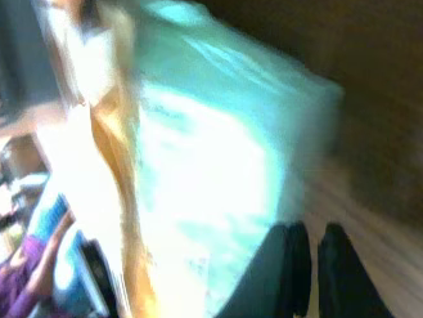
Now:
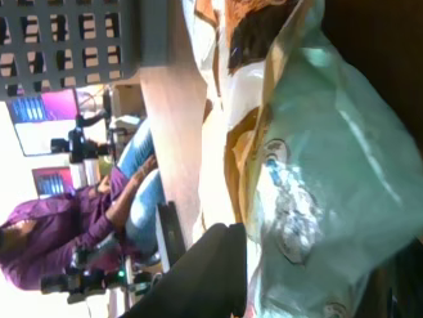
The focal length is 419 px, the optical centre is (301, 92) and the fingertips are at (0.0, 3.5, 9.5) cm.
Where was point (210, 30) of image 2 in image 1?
[61, 15]
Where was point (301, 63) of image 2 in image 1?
[161, 24]
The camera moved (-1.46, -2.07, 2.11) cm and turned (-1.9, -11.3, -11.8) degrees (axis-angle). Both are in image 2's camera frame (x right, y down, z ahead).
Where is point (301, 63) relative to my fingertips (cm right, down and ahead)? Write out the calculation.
Same point in image 1: (161, 24)
Lens distortion: small
Without the rotation = (161, 24) rotated by (1.9, 11.3, 11.8) degrees = (264, -5)
Disparity in y = -5 - 63 = -68 px
Pixels from centre = -5 - 92 = -97 px
Depth = (focal length * move down - pixels from centre * move ahead) / disparity = (419 * (-2.07) - (-97) * 2.11) / (-68) = (-867.33 - (-204.67)) / (-68) = -662.66 / (-68) = 9.7 cm
Right of the camera = (x - centre x) * depth / focal length = (301 - 301) * 9.7 / 419 = 0.0 cm
Down from the camera = (y - centre y) * depth / focal length = (63 - 92) * 9.7 / 419 = -0.7 cm
From the fingertips = (right, down, depth) - fingertips = (0.0, -0.7, 9.7) - (0.0, 3.5, 9.5) = (0.0, -4.2, 0.2) cm
Would closing now pinch that exact spot? no
